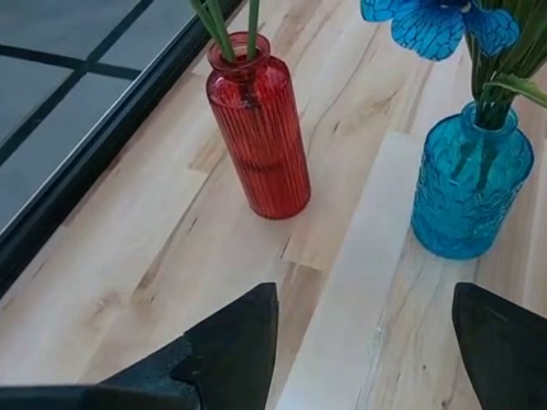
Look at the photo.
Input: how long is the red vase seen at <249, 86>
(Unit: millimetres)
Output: Around 134 mm long.
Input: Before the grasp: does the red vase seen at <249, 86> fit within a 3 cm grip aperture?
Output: No.
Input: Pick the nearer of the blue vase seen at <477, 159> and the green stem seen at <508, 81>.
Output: The green stem is in front.
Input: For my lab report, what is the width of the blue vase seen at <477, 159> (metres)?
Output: 0.06 m
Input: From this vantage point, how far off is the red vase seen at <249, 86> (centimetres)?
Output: 24 cm from the camera.
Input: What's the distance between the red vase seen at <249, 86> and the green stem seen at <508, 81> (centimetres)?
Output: My estimate is 14 cm.
